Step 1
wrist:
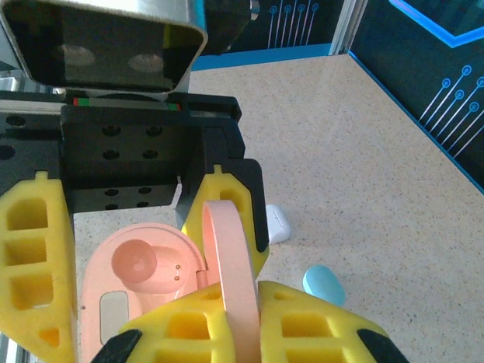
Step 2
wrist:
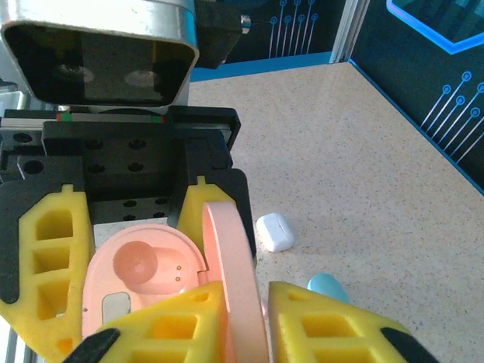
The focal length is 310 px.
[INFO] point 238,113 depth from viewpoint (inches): 25.2
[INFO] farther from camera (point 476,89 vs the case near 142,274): point 476,89
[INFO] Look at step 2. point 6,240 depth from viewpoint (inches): 3.7
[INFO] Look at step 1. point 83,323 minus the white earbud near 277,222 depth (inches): -13.6
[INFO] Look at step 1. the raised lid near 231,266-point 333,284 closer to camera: raised lid near 231,266
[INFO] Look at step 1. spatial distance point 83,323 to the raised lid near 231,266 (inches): 2.2
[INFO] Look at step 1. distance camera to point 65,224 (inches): 3.9
